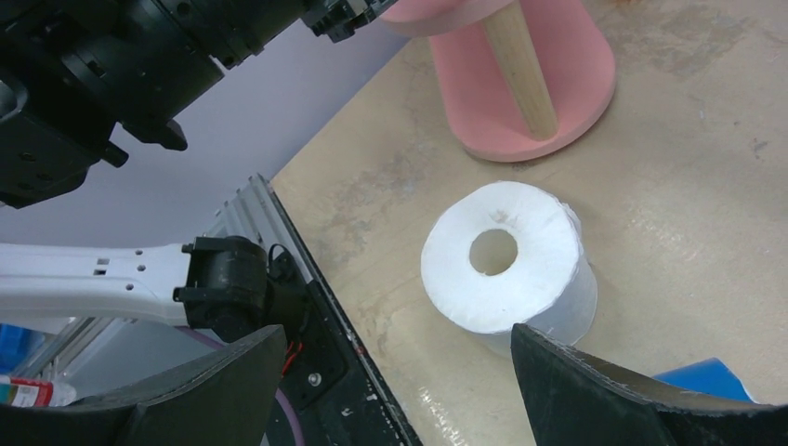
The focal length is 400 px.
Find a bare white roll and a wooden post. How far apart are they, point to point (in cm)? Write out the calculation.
Bare white roll: pixel (507, 276), depth ≈ 26.8 cm
Wooden post: pixel (507, 32), depth ≈ 31.1 cm
Gap in the image plane ≈ 18.4 cm
Depth gap = 31.1 - 26.8 = 4.3 cm
Distance = sqrt(gap in the image plane^2 + depth gap^2) = sqrt(18.4^2 + 4.3^2) = 18.9 cm
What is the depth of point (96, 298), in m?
0.33
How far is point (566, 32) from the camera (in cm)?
41.5
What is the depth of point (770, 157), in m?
0.31
